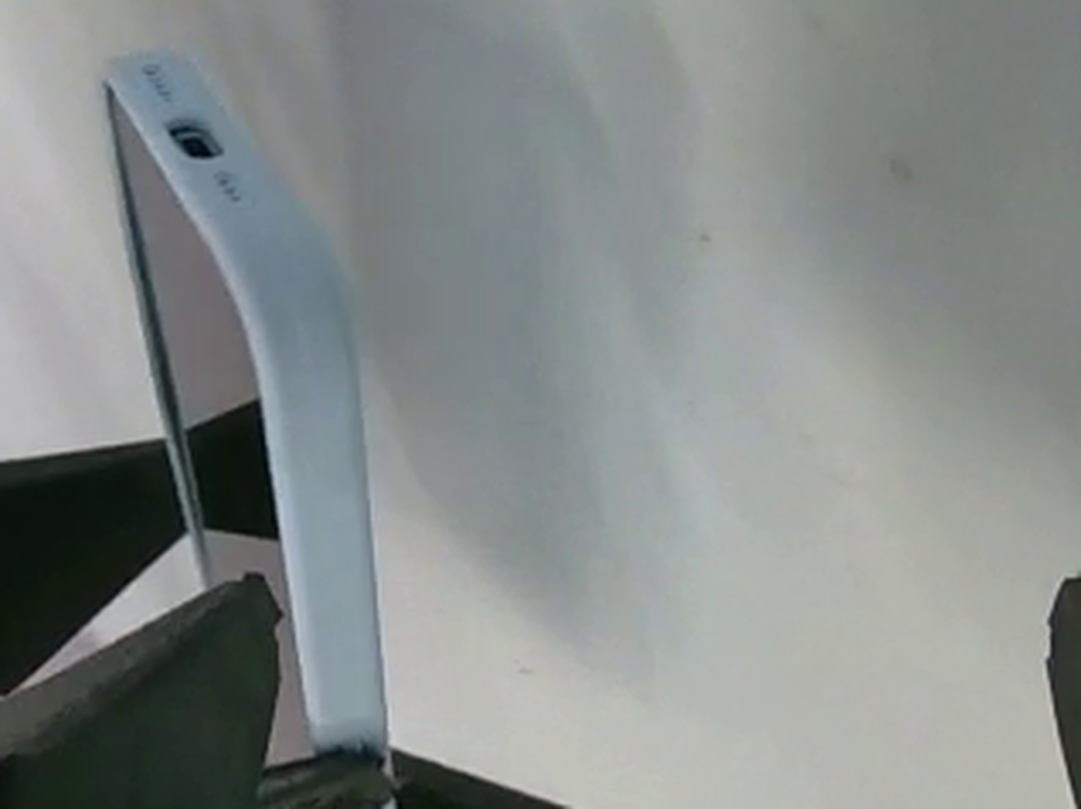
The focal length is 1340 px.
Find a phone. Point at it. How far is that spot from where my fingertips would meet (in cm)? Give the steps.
Where the fingertips would meet: at (663, 604), depth ≈ 14.9 cm
Phone: at (232, 266), depth ≈ 15.8 cm
Forward = object depth - fingertip depth = 15.8 - 14.9 = 0.9 cm
Right of the fingertips ≈ -5.1 cm
Down from the fingertips ≈ -3.9 cm
Total distance = √(forward² + right² + down²) = √(0.9² + (-5.1)² + (-3.9)²) = 6.5 cm
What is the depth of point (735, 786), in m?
0.27
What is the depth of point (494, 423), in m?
0.27
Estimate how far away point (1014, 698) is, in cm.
19.6
